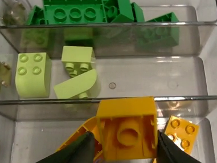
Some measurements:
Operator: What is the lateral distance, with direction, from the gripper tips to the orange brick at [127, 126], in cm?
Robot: The arm's lateral step to align the jaws with the orange brick at [127, 126] is 0.3 cm to the right.
